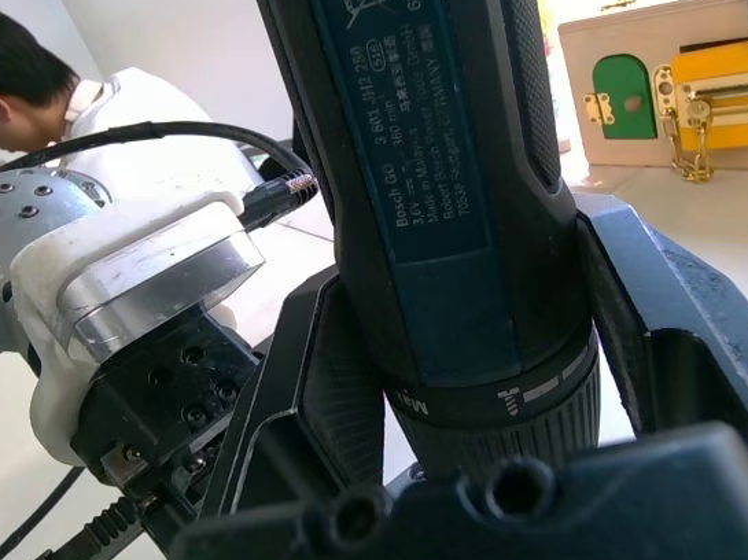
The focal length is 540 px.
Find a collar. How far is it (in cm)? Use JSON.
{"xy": [89, 89], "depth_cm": 92.9}
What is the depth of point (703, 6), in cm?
32.9
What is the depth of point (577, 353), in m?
0.08
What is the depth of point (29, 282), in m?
0.11
